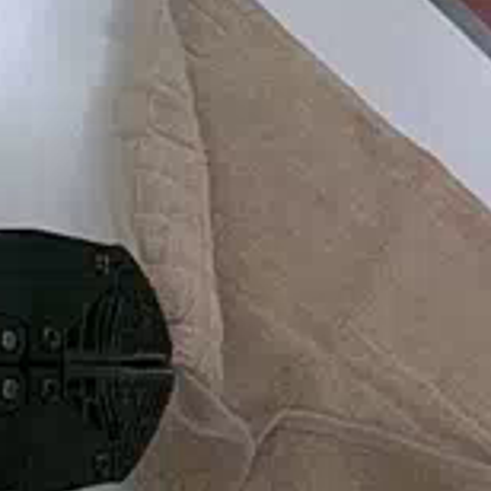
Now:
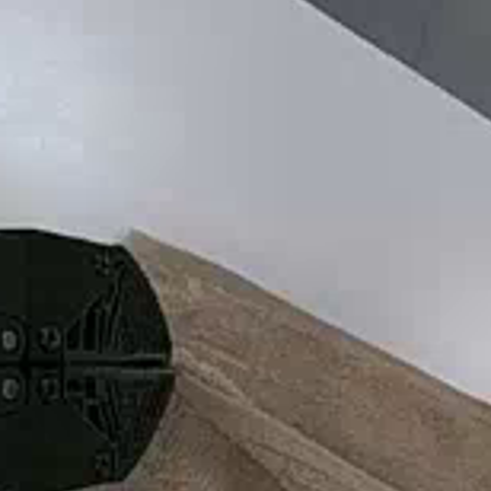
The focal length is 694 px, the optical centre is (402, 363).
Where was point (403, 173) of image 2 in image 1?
[405, 64]
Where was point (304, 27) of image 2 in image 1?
out of view
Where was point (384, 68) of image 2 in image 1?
out of view
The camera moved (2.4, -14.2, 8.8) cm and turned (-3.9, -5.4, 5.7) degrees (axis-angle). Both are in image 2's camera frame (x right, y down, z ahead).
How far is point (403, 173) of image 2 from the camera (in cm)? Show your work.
Same point in image 1: (405, 64)
Lens distortion: small
With the camera's turn undone = (405, 64) rotated by (3.9, 5.4, -5.7) degrees = (438, 3)
Disparity in y = 3 - 173 = -170 px
Pixels from centre = 3 - 363 = -360 px
Depth = (focal length · move down - pixels from centre · move ahead) / disparity = (694 · (-14.2) - (-360) · 8.8) / (-170) = (-9854.8 - (-3168)) / (-170) = -6686.8 / (-170) = 39.3 cm
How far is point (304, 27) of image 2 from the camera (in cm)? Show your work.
Same point in image 1: out of view, so can't triangulate
Estimated depth ≈ 38.8 cm
